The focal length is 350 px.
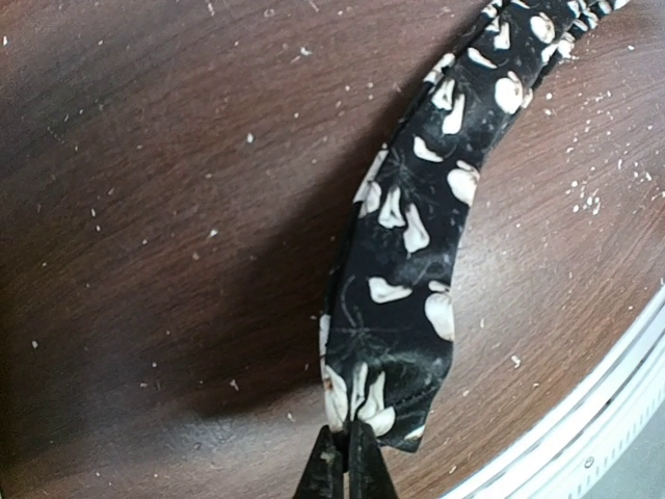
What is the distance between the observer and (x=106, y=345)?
0.343 ft

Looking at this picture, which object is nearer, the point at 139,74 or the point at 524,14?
the point at 139,74

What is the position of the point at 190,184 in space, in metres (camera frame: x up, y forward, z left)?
(0.025, 0.109, 0.051)

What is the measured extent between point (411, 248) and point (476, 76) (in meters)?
0.082

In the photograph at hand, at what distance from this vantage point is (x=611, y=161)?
164 millimetres

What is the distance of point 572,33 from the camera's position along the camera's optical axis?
5.78 inches

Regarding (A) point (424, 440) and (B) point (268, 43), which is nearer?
(B) point (268, 43)

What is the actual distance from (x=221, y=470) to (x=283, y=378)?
50 millimetres

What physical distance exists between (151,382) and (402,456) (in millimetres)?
112

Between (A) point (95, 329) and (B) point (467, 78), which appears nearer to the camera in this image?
(A) point (95, 329)

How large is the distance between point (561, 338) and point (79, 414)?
9.16 inches

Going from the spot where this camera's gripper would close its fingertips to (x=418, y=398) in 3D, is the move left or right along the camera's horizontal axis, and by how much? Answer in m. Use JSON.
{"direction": "right", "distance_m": 0.022}

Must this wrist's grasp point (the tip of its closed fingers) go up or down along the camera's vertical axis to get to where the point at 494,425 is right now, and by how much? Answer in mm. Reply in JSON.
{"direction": "down", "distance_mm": 33}

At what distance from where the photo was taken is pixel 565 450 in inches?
6.96

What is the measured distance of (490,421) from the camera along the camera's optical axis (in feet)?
0.505

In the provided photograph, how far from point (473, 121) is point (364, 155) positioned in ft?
0.155

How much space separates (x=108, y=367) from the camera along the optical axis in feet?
0.345

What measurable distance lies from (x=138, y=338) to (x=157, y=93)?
87mm

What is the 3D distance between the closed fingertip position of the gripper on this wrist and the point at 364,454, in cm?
2.1

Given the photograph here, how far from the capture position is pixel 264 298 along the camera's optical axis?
119 millimetres

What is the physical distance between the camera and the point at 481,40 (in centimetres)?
12.6

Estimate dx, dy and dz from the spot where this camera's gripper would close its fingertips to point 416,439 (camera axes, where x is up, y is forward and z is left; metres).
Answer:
(-0.006, 0.009, -0.023)

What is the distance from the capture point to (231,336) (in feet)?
0.384

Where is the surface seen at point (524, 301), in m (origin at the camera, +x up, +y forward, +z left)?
(-0.020, 0.151, -0.087)

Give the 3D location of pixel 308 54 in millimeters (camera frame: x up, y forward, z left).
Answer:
(76, 114, 13)
